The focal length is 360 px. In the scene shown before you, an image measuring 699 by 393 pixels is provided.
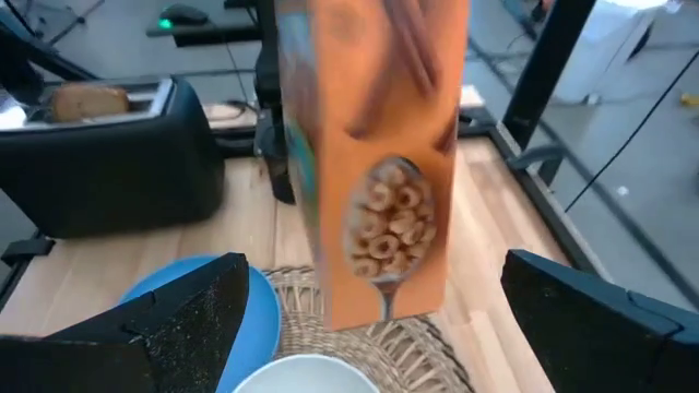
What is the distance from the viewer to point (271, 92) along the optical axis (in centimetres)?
54.2

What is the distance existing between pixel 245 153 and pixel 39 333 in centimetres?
37.4

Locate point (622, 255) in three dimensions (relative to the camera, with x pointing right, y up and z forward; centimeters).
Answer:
(121.0, -25.3, 153.6)

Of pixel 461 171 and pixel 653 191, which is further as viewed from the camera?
pixel 653 191

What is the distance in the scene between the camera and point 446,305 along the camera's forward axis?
433 millimetres

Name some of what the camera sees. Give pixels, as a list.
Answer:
- box [377,142]

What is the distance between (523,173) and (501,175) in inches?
1.33

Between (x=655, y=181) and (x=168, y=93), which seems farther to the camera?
(x=655, y=181)

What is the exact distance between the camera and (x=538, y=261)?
0.094 m

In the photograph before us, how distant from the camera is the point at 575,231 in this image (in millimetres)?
498

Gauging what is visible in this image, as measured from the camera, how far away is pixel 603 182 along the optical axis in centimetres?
187.8

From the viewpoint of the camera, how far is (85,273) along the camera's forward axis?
1.550 feet

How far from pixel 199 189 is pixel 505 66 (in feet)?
9.380

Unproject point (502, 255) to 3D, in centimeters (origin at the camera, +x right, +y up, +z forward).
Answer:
(21.5, -7.9, 48.5)

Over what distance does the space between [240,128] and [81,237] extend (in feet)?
1.033

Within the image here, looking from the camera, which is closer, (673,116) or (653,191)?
(653,191)

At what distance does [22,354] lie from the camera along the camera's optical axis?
0.039 meters

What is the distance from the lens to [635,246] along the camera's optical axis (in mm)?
1575
